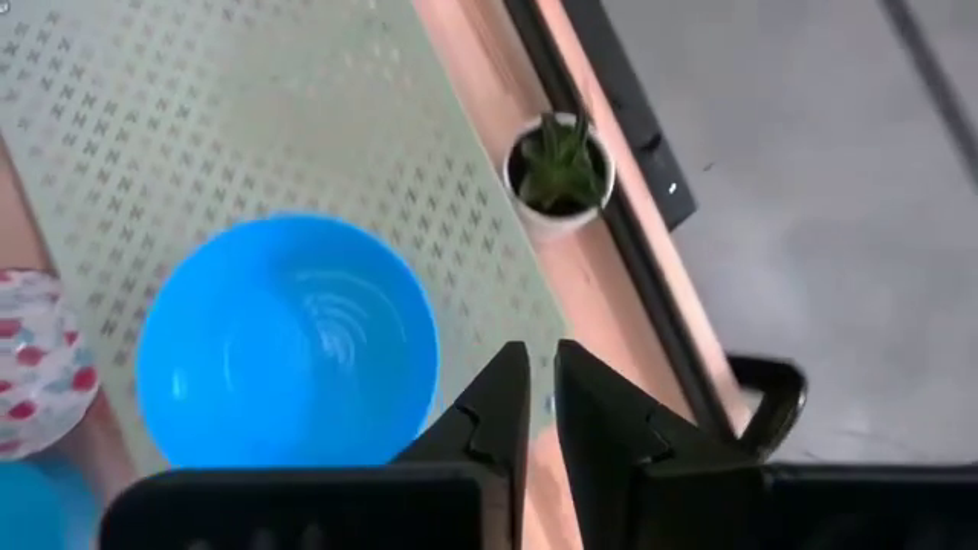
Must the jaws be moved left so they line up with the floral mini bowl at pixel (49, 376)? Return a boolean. true
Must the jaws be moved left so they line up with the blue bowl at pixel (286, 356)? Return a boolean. true
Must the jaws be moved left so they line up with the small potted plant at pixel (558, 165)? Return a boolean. false
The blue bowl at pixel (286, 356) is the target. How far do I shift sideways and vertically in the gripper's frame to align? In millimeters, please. The alignment correction needed for the blue bowl at pixel (286, 356) in the end effector's frame is 114 millimeters to the left and 65 millimeters down.
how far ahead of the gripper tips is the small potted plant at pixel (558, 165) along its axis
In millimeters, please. That'd be 230 millimeters.
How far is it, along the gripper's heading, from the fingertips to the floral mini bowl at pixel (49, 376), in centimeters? I'd say 20.9 centimeters.
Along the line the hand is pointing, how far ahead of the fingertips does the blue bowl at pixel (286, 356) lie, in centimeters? 11.5 centimeters more.
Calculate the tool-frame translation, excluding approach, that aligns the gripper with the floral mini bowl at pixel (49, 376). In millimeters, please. Move the gripper 334 millimeters to the left and 135 millimeters down.
